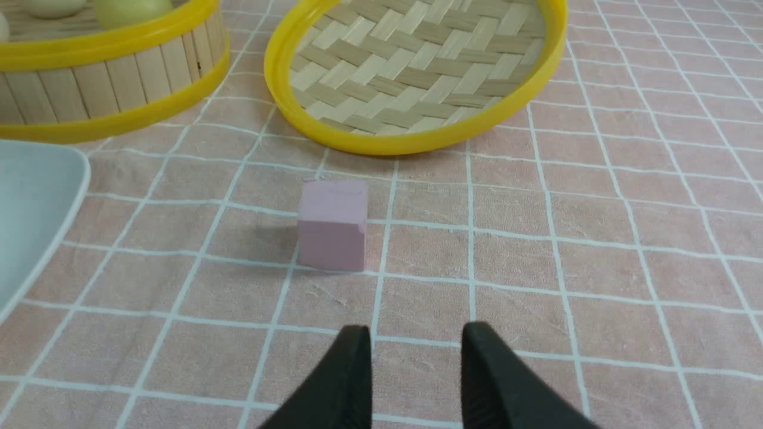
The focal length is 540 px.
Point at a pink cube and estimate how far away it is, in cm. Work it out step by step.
Position in the image: (332, 221)
Edge pixels: (330, 269), (334, 180)
Apparent span = sqrt((334 - 330)^2 + (269 - 180)^2) = 89 px
Real span ≈ 4.7 cm
Depth = focal length * real span / apparent span = 540 * 4.7 / 89 = 28.5 cm
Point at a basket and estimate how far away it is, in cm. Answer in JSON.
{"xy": [398, 75], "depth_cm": 42.3}
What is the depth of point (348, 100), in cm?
41.0
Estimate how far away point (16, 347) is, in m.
0.25
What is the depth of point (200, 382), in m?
0.24
